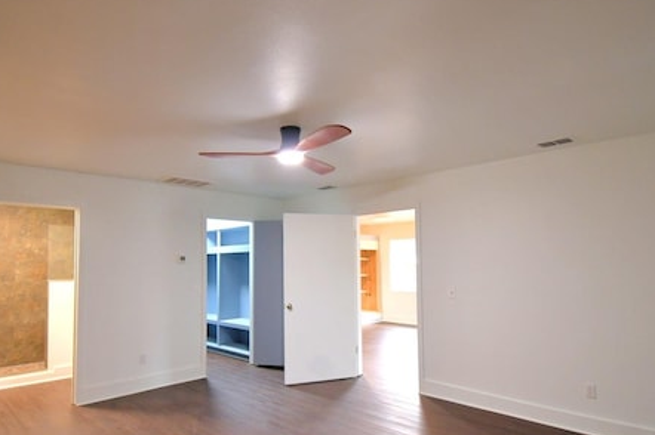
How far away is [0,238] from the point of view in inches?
212

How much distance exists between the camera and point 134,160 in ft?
12.8

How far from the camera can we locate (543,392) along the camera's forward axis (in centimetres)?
363

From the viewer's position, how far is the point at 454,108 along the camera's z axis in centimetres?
276

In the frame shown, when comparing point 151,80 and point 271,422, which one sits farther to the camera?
point 271,422

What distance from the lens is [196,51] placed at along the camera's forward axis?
6.49 ft

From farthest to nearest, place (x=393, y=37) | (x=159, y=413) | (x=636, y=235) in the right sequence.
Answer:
(x=159, y=413) > (x=636, y=235) > (x=393, y=37)

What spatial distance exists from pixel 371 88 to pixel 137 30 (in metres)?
1.22

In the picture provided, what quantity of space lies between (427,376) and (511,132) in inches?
108

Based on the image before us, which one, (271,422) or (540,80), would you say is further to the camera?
(271,422)

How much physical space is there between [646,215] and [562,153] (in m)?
0.83

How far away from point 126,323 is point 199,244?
126 cm

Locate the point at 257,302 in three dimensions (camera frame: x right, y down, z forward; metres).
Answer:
(-1.00, 1.23, 5.75)

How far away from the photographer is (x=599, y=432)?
3.28 m

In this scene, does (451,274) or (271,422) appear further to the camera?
(451,274)

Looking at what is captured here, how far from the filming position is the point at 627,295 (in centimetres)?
328

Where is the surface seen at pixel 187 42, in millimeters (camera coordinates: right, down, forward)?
(-632, -784, 1906)

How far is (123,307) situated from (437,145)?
376 centimetres

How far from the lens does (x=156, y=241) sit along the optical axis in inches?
193

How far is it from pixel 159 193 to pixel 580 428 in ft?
16.2

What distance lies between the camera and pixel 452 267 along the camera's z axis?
4363 mm

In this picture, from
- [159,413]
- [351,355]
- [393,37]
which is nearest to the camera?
[393,37]

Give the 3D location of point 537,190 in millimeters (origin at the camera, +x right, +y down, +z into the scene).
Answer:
(1953, -243, 3838)
